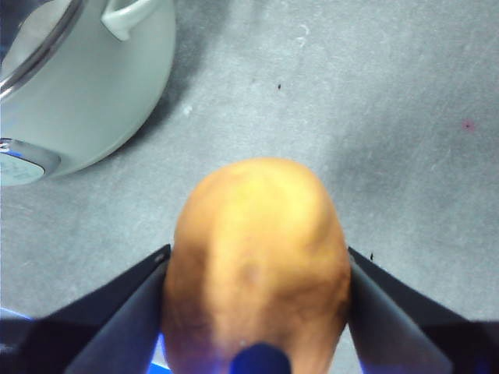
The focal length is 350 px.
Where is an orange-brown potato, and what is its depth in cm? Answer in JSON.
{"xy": [257, 226], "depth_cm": 9.1}
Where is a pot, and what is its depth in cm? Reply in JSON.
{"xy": [94, 93], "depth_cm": 23.8}
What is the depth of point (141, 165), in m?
0.32
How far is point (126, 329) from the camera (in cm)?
9.0
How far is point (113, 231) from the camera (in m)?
0.32
